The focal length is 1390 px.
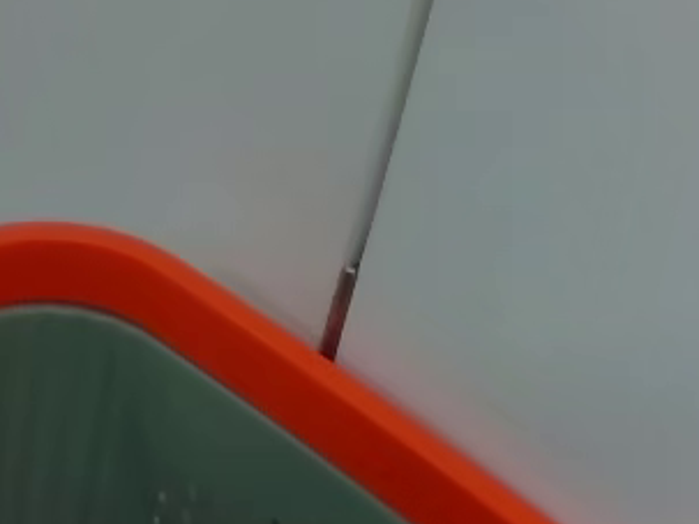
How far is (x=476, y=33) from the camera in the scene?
34.9 cm

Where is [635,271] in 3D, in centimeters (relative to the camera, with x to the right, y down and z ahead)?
(6.6, 0.2, 32.7)

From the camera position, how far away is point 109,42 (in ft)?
1.610

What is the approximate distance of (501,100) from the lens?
13.64 inches

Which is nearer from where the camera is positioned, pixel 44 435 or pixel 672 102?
pixel 672 102

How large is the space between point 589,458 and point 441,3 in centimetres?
11.9

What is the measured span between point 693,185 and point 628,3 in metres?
0.043

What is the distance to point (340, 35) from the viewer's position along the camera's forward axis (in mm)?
388

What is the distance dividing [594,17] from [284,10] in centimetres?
11.3

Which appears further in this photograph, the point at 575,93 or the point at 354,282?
the point at 354,282

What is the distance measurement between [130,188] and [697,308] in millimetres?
238

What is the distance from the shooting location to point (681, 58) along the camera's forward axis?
1.005 ft

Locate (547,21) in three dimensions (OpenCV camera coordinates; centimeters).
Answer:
(4.6, -5.6, 33.1)

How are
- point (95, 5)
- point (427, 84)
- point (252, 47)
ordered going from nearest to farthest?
1. point (427, 84)
2. point (252, 47)
3. point (95, 5)

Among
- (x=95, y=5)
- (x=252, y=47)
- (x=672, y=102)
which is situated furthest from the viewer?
(x=95, y=5)

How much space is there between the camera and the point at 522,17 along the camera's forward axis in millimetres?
337

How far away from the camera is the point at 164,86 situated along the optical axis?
0.465 m

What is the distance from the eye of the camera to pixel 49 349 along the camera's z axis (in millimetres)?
419

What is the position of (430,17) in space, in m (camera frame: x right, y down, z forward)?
(0.021, -0.063, 0.360)

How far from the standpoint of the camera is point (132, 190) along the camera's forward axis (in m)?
0.492

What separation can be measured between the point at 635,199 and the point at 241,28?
151mm

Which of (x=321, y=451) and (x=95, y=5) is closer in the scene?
(x=321, y=451)

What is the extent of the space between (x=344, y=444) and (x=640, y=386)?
8.6cm
